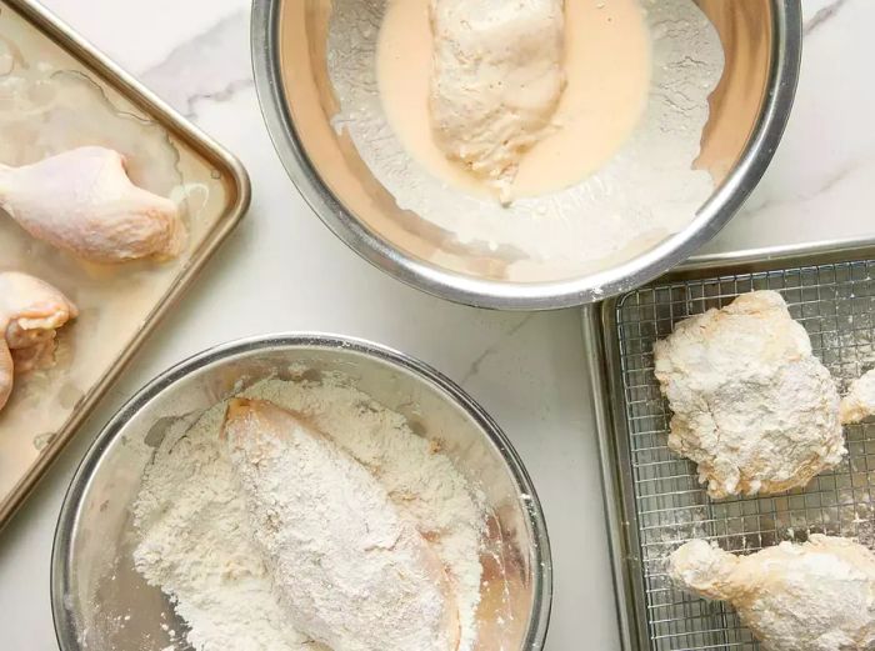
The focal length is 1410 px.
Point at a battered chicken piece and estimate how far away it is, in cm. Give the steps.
Location: (749, 399)
Edge pixels: (706, 314), (794, 486)
Span in pixels = √((794 - 706)² + (486 - 314)²) = 193 px
Actual span ≈ 12.0 cm
Depth = focal length × actual span / span in pixels = 1410 × 12.0 / 193 = 87.7 cm
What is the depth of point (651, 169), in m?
0.905
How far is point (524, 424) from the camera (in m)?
0.942
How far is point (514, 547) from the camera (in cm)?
89.3
